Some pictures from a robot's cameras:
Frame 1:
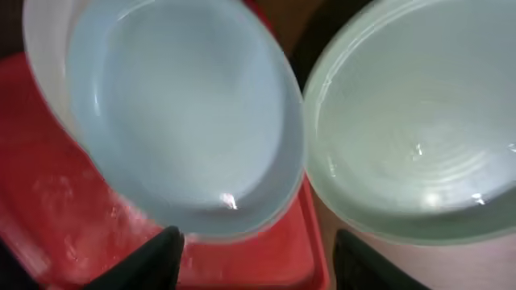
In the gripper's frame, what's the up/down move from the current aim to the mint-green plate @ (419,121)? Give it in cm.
1.0 cm up.
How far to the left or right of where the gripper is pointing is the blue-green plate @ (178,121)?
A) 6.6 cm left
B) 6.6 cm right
A) 6.6 cm left
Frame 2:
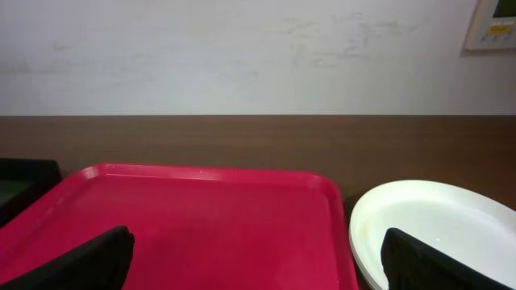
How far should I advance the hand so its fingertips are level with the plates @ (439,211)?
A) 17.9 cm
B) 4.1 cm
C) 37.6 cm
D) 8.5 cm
A) 17.9 cm
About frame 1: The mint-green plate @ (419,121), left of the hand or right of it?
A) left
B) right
B) right
